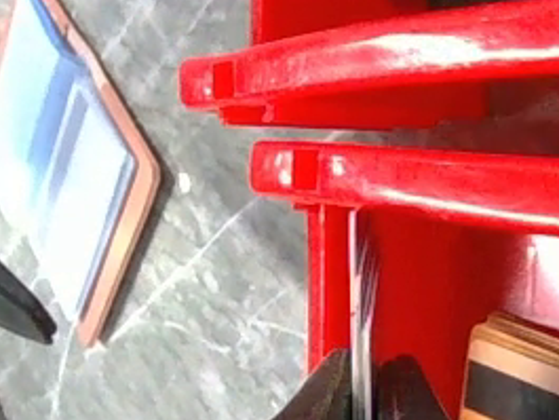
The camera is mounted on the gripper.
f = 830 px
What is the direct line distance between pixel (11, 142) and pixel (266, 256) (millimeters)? I get 188mm.
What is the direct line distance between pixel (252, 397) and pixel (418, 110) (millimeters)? I get 147mm.
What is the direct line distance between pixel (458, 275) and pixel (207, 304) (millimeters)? I get 127mm.
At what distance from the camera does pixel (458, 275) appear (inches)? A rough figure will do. Close to 8in.
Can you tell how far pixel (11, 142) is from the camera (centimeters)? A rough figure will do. 42cm, roughly.
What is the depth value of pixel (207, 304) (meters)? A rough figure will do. It's roughly 0.32m from the lens.
